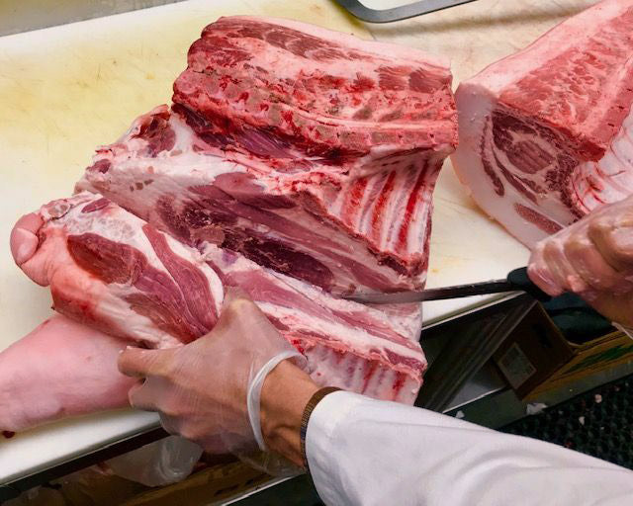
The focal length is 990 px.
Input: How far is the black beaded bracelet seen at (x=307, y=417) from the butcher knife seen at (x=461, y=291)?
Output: 25.1 cm
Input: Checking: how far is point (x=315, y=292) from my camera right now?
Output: 90.7 cm
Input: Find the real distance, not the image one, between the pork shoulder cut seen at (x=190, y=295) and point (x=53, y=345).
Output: 13.1 cm
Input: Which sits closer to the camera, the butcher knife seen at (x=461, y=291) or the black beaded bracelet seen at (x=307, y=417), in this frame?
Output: The black beaded bracelet
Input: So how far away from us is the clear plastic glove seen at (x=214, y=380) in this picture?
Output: 80.2 cm
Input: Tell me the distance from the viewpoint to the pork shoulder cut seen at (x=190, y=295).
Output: 84.2 cm
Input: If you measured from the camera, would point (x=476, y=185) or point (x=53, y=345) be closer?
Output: Point (x=53, y=345)
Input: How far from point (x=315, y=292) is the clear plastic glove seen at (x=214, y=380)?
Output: 14.9 cm
